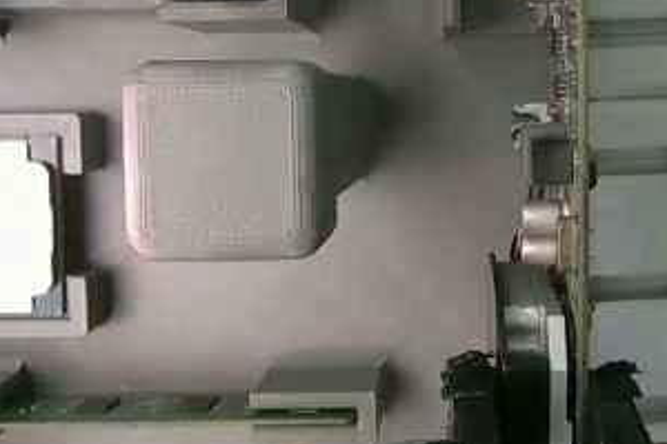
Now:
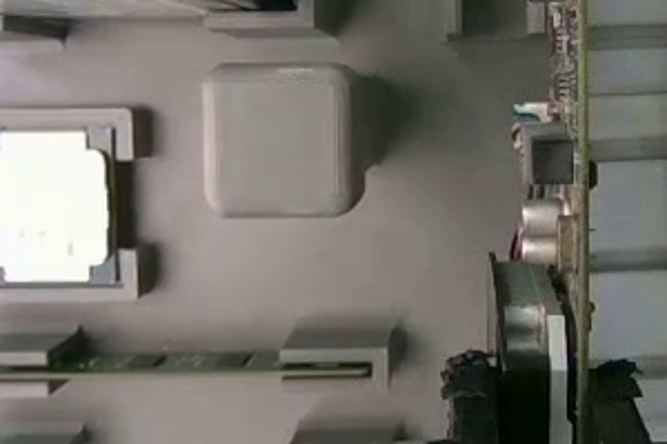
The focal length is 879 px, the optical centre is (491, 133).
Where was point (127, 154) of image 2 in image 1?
[75, 166]
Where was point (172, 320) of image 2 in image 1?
[127, 358]
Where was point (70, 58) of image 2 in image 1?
[10, 57]
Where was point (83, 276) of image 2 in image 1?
[25, 307]
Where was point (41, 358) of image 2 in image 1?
out of view
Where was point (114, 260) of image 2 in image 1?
[60, 289]
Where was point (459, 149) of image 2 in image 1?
[457, 161]
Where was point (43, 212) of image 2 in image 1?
out of view
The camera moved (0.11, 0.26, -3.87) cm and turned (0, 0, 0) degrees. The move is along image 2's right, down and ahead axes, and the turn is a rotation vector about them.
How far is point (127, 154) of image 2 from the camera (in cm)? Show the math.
Match in image 1: (75, 166)
Lens distortion: small
Corrected for the turn = (75, 166) rotated by (0, 0, 0) degrees = (75, 166)
Disparity in x = 75 - 127 = -52 px
Pixels from centre = 75 - 491 = -416 px
Depth = (focal length · move right - pixels from centre · move ahead) / disparity = (879 · 0.11 - (-416) · (-3.87)) / (-52) = (96.69 - 1609.92) / (-52) = -1513.23 / (-52) = 29.1 cm
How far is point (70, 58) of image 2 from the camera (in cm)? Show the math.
Match in image 1: (10, 57)
Lens distortion: small
Corrected for the turn = (10, 57) rotated by (0, 0, 0) degrees = (10, 57)
Disparity in x = 10 - 70 = -60 px
Pixels from centre = 10 - 491 = -481 px
Depth = (focal length · move right - pixels from centre · move ahead) / disparity = (879 · 0.11 - (-481) · (-3.87)) / (-60) = (96.69 - 1861.47) / (-60) = -1764.78 / (-60) = 29.4 cm
